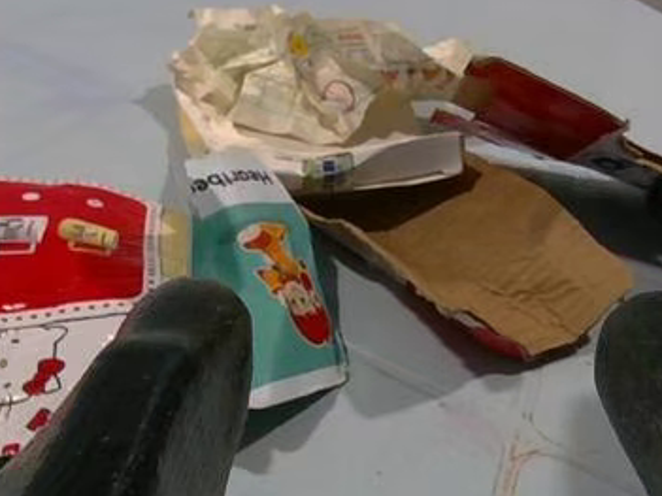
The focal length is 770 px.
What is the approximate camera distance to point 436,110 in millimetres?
366

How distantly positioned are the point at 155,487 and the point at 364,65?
307mm

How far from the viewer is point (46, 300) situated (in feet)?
0.732

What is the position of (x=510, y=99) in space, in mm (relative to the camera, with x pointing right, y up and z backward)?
(70, 58, -297)

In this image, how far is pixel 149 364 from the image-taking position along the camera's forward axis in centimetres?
7.6

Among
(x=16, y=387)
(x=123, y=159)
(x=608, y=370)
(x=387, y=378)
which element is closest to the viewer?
(x=608, y=370)

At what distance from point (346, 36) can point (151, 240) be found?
0.147 m

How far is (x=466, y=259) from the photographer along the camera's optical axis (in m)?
0.278

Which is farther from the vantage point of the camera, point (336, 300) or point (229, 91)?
point (229, 91)

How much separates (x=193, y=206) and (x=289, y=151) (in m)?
0.112

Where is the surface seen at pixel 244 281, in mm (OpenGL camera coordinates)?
(-26, -10, -231)

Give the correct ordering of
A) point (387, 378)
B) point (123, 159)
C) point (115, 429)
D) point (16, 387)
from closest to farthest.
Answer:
point (115, 429) < point (16, 387) < point (387, 378) < point (123, 159)

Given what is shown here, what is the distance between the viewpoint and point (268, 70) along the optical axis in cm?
36.1

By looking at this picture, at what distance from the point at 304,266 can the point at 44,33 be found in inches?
11.69

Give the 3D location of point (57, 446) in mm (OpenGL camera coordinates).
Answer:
(-23, -17, -67)

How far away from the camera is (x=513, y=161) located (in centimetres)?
37.3

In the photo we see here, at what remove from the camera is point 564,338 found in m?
0.247

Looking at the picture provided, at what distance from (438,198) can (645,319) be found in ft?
0.671

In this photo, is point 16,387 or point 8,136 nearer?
point 16,387

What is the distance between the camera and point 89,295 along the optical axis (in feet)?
0.740

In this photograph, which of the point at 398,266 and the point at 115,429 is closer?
the point at 115,429

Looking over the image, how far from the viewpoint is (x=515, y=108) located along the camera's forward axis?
0.297 m

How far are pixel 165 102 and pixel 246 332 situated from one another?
314mm
